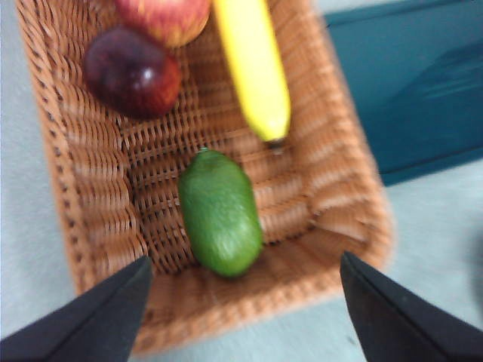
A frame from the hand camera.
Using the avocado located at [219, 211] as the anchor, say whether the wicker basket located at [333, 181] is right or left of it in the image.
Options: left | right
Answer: right
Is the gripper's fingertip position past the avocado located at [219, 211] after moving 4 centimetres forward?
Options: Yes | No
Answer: No
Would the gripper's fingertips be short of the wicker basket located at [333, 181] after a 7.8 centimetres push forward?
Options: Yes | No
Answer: Yes
